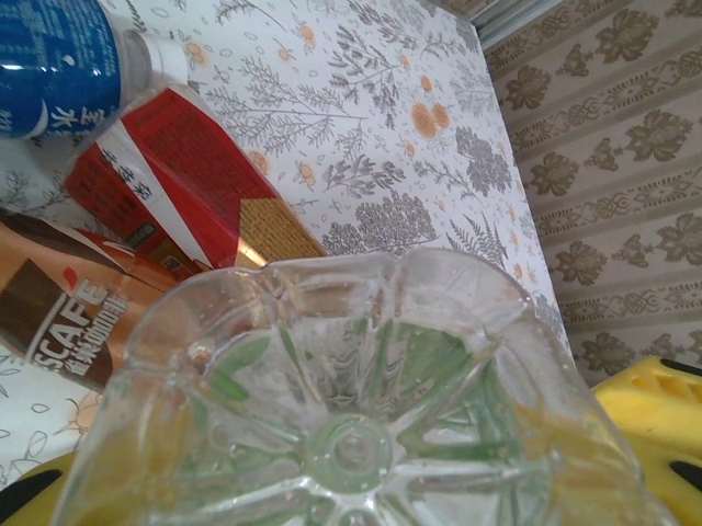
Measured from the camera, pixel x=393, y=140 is 41.3 cm away.
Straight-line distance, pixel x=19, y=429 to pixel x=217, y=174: 13.6 cm.
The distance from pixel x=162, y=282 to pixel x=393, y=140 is 29.3 cm.
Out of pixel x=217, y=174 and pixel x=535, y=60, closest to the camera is pixel x=217, y=174.
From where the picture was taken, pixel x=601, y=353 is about 62.8 cm away.
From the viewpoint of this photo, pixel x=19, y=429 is 17.8 cm away.
